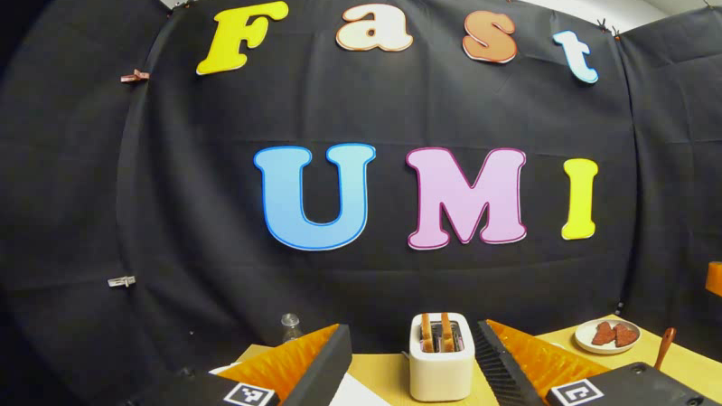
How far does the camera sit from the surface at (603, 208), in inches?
Maybe 28.8 in.
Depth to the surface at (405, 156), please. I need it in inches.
It's roughly 29.9 in from the lens.
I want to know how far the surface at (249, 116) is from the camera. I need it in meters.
The camera is 0.762 m from the surface at (249, 116).
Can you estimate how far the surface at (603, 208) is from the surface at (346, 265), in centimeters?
Straight line: 87.1 cm.
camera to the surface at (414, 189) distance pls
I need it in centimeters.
Somewhere near 75.6 cm.
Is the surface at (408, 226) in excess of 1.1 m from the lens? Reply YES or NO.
NO
